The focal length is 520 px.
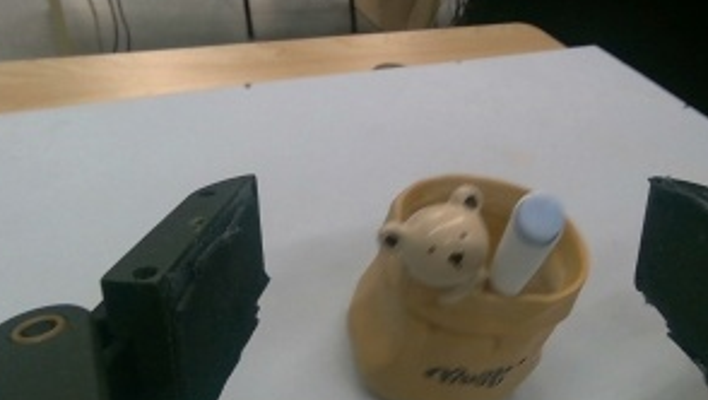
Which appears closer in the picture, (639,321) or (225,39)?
(639,321)

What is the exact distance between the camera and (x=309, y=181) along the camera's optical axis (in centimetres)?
32.3

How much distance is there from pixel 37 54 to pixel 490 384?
1845 millimetres

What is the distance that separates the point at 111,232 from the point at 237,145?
96mm

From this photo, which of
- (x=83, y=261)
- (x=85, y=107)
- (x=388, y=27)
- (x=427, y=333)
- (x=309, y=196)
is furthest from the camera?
(x=388, y=27)

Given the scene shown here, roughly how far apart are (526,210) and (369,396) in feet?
0.450

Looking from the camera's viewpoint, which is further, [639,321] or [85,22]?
[85,22]

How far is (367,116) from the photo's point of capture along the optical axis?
38.7 cm

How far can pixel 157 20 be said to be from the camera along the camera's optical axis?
1910 mm

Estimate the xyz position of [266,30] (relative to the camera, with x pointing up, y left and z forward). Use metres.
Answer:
(0.631, 0.322, 1.973)

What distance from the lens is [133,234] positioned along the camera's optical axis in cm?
27.3

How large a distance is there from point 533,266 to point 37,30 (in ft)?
6.654

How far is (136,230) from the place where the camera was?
0.905ft

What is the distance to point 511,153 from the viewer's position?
0.379 meters

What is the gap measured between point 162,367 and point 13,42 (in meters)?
1.976

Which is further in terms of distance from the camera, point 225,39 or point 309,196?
point 225,39

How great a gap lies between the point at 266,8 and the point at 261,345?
2.085m

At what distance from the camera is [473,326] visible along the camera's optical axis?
178mm

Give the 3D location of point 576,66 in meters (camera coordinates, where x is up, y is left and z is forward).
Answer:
(0.137, -0.227, 0.515)

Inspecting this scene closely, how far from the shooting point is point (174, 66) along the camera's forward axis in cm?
43.9

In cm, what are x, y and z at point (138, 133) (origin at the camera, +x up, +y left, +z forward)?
(4.1, 13.3, 33.5)

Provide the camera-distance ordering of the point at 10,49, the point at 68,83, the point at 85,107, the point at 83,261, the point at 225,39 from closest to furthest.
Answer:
the point at 83,261 → the point at 85,107 → the point at 68,83 → the point at 10,49 → the point at 225,39

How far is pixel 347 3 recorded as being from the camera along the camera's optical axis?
90.55 inches
